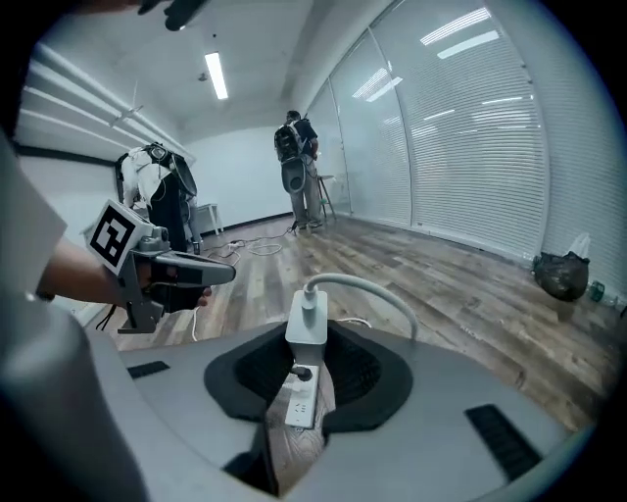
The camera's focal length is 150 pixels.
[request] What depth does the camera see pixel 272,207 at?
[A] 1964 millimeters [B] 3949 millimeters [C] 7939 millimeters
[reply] B
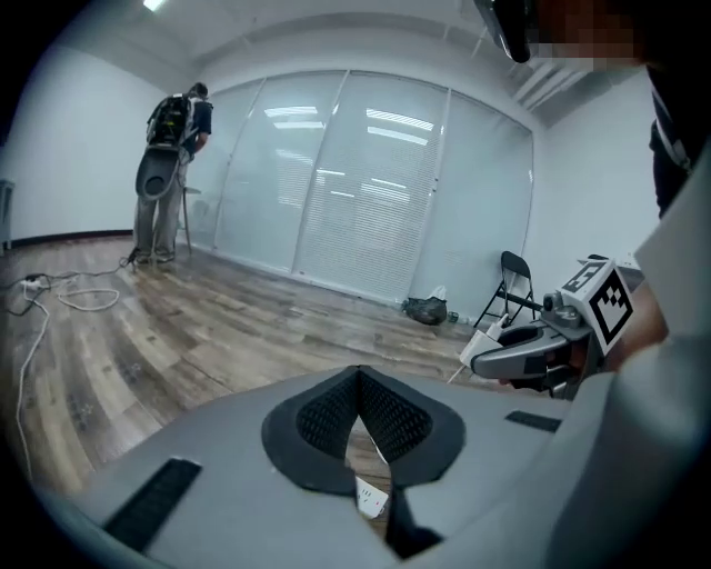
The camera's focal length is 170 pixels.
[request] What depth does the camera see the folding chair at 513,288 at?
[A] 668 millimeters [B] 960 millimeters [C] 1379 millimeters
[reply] C
